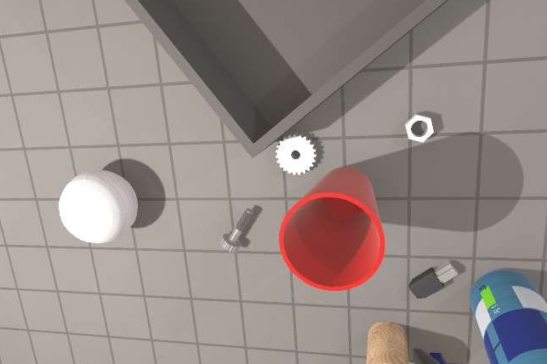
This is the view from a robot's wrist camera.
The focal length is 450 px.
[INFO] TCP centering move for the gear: 3.0 cm to the right, 4.4 cm up.
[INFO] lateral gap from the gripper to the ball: 14.0 cm to the left.
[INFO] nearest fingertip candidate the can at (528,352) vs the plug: The can.
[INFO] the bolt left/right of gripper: Left.
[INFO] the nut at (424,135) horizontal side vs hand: Right.
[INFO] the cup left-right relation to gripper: Right.
